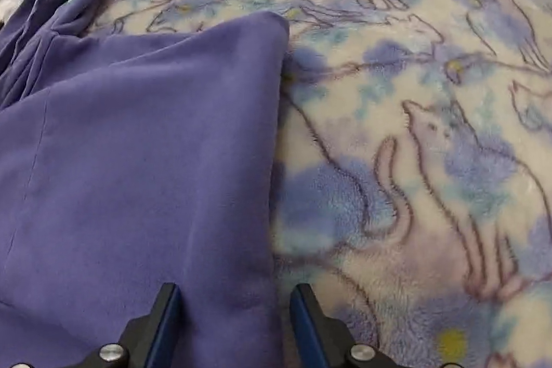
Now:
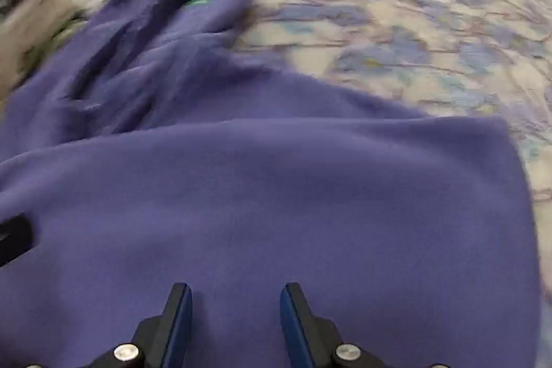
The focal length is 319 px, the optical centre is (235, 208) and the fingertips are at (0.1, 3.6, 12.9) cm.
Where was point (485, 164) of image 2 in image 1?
[229, 54]
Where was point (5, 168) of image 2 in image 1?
out of view
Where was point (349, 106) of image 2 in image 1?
[140, 49]
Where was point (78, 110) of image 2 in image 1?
out of view
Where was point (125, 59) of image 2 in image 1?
[12, 61]
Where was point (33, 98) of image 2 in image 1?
out of view
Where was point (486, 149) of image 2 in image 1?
[236, 42]
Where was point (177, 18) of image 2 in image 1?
[50, 18]
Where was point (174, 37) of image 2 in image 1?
[38, 35]
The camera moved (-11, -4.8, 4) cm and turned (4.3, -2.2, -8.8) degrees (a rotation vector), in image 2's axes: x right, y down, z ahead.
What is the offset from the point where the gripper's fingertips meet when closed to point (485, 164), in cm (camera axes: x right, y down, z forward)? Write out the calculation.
In image 1: (229, 54)
Lens distortion: too large to triangulate
Depth by eye ≈ 12.2 cm
Right of the camera ≈ 12.5 cm
Down from the camera ≈ -2.2 cm
Offset = (right, down, depth) − fingertips = (12.5, -2.2, 12.2) − (0.1, 3.6, 12.9) = (12.4, -5.8, -0.7) cm
Between the fingers? no
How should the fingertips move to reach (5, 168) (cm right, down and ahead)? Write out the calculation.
In image 1: out of view, so can't triangulate
Depth by eye ≈ 19.0 cm
Right of the camera ≈ -17.0 cm
Down from the camera ≈ -3.0 cm
Offset = (right, down, depth) − fingertips = (-17.0, -3.0, 19.0) − (0.1, 3.6, 12.9) = (-17.1, -6.6, 6.1) cm
Between the fingers? no
